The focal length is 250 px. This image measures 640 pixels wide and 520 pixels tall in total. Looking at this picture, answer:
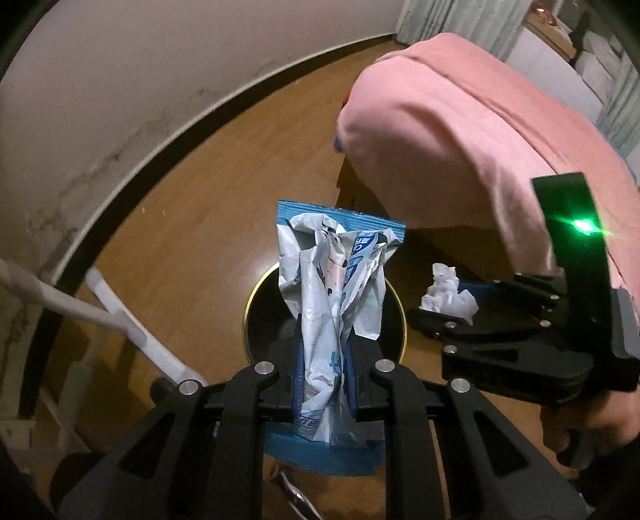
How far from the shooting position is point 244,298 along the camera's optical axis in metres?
0.591

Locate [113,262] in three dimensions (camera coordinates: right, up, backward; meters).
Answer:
(-0.639, -0.008, -0.560)

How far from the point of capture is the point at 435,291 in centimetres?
19.5

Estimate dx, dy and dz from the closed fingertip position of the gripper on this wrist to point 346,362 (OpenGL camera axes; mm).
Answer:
(10, -2, 47)

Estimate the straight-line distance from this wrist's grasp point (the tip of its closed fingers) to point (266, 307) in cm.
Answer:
27.3

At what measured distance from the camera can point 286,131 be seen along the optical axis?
846 millimetres

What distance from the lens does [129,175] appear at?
0.555 meters

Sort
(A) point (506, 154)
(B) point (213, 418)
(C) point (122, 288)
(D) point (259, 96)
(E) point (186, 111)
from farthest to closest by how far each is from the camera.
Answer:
(D) point (259, 96) → (E) point (186, 111) → (C) point (122, 288) → (A) point (506, 154) → (B) point (213, 418)

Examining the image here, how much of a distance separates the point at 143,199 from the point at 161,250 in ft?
0.754

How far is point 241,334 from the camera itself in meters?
0.555

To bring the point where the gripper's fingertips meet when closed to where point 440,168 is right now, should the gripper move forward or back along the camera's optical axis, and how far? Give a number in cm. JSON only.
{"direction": "forward", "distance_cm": 16.1}

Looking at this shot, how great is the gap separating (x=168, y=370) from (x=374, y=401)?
1.953ft

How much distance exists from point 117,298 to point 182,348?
0.253m

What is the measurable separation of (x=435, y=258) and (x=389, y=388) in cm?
72.8

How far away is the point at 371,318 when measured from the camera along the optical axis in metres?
0.104

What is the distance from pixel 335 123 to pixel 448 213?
748mm

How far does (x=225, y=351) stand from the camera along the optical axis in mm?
534

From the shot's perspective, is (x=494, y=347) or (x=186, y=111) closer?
(x=494, y=347)

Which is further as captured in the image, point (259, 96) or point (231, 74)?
point (259, 96)

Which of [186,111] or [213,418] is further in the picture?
[186,111]

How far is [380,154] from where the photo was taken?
12.41 inches

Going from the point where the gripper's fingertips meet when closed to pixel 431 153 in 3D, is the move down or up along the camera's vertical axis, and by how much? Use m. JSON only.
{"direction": "up", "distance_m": 0.175}

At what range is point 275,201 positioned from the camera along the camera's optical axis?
71.3cm

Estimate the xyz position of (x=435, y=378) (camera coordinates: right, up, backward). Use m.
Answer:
(0.319, -0.328, -0.572)

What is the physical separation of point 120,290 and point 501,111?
116.0 cm

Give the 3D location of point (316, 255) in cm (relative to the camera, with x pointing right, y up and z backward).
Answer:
(-0.2, 0.2, -10.4)

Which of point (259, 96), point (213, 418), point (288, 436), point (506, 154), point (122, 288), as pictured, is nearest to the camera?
point (213, 418)
